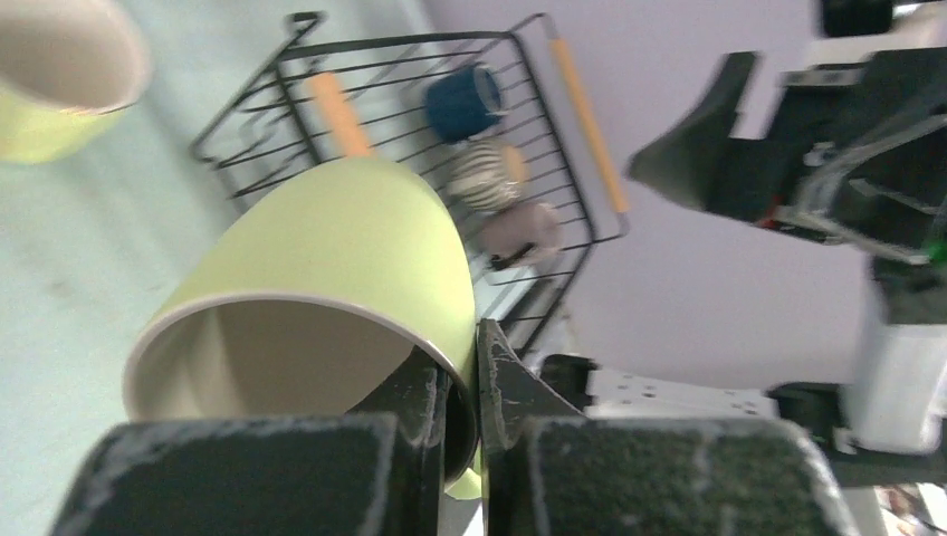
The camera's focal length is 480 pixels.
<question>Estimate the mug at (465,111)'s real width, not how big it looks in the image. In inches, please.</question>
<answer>The mug at (465,111) is roughly 4.0 inches across.</answer>
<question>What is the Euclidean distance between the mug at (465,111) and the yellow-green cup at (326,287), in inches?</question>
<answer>The real-world distance between the mug at (465,111) and the yellow-green cup at (326,287) is approximately 22.5 inches.</answer>
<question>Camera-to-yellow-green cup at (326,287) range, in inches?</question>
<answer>The camera is separated from the yellow-green cup at (326,287) by 3.6 inches.</answer>
